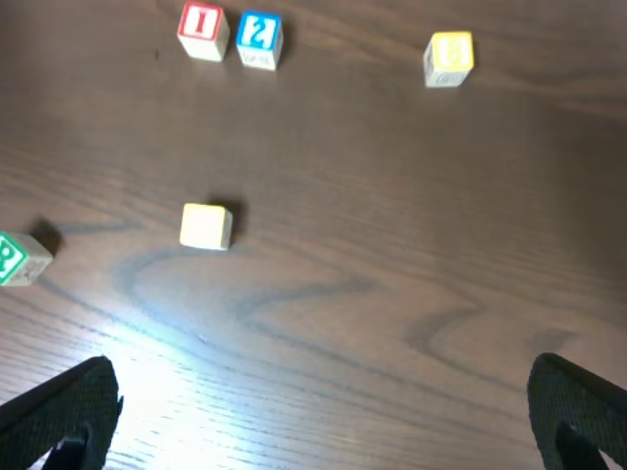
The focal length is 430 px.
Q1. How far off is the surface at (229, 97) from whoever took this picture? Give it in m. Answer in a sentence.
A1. The surface at (229, 97) appears at a camera distance of 0.353 m.

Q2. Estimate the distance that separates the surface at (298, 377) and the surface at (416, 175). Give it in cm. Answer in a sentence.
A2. Between the surface at (298, 377) and the surface at (416, 175), the distance is 18.5 cm.

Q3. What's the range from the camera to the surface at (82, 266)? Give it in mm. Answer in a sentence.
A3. The estimated depth of the surface at (82, 266) from the camera is 338 mm.

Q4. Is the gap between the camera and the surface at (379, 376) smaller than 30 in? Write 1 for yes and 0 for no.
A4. 1

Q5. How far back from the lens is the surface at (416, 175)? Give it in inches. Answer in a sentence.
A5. Measured from the camera, the surface at (416, 175) is 13.5 in away.

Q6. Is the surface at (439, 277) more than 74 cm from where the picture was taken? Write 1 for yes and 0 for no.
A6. 0

